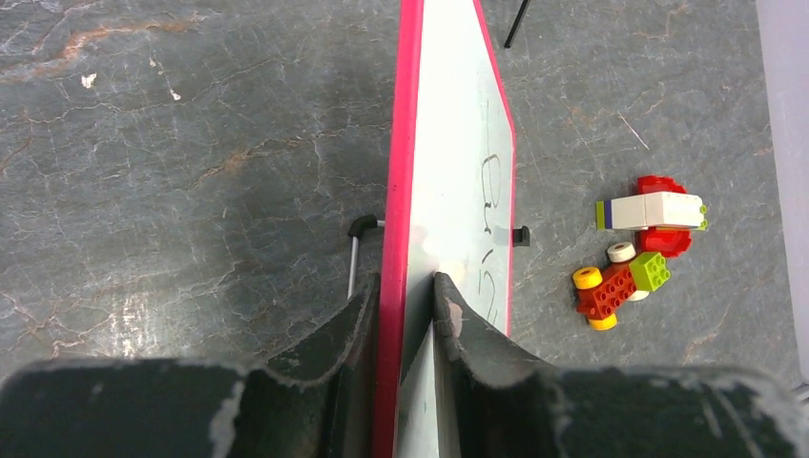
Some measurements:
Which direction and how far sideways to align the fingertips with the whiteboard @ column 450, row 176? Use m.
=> right: 0.018
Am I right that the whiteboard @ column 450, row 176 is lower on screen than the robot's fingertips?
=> no
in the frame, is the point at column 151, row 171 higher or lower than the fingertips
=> higher
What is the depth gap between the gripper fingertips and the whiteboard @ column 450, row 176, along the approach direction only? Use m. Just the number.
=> 0.042
